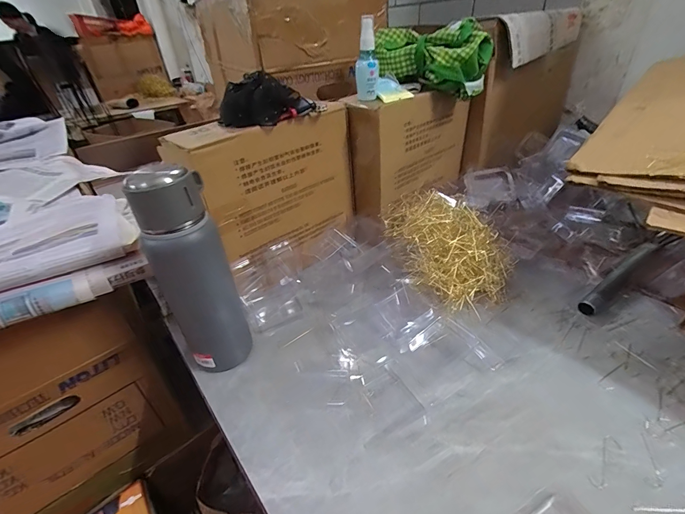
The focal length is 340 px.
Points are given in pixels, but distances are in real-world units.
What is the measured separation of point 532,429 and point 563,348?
14.3 centimetres

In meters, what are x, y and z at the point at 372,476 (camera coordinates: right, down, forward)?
(0.031, 0.227, 0.350)

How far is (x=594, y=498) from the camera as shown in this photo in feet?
1.058

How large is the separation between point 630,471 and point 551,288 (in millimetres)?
281

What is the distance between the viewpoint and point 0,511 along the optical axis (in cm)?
52.8

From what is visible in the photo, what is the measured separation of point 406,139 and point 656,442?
533mm

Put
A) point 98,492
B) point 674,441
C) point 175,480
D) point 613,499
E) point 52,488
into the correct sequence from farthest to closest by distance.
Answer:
point 175,480 > point 98,492 > point 52,488 > point 674,441 > point 613,499

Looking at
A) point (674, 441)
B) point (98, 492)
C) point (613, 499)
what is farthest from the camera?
point (98, 492)

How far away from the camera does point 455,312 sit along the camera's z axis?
1.670 feet

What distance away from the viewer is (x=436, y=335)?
49.7 cm

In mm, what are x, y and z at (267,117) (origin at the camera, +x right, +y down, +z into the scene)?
(-108, -202, 489)

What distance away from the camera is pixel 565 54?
0.771 metres

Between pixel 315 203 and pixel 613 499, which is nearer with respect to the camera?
pixel 613 499

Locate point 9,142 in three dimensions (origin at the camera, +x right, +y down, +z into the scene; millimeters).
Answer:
(-1120, -386, 1135)

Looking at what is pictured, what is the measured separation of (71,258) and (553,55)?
96.7 centimetres

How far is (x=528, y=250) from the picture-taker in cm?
61.7

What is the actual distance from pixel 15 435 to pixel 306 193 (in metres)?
0.573

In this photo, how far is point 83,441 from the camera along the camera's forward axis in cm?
57.6

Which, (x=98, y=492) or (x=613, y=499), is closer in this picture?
(x=613, y=499)

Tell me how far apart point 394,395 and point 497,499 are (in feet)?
0.465

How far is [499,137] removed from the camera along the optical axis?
0.810 m

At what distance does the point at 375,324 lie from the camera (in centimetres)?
50.9

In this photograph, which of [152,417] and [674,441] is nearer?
[674,441]
